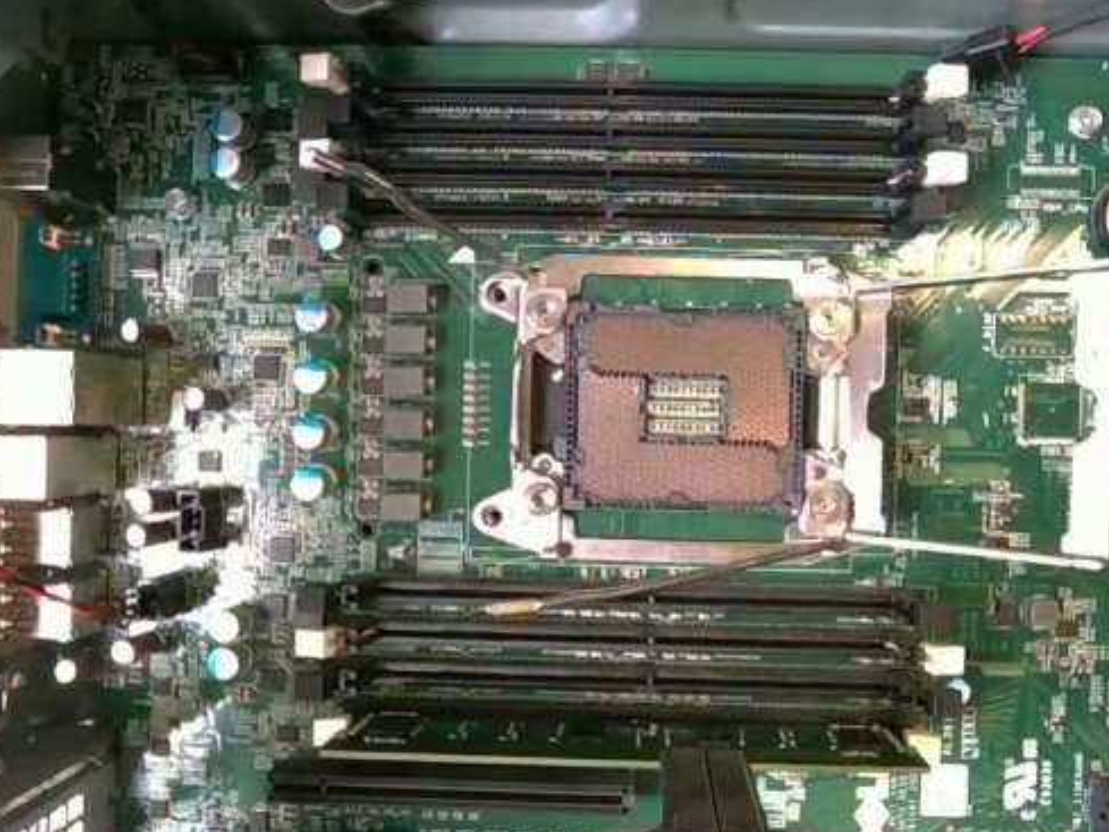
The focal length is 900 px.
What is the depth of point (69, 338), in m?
0.225
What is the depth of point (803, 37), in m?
0.220
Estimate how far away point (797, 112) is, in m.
0.223
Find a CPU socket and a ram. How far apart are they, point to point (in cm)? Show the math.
CPU socket: pixel (683, 402), depth ≈ 22.6 cm
Ram: pixel (638, 740), depth ≈ 20.8 cm
Difference across the image ≈ 8.0 cm
Depth difference = 22.6 − 20.8 = 1.8 cm
Total distance = √(difference across the image² + depth difference²) = √(8.0² + 1.8²) = 8.2 cm
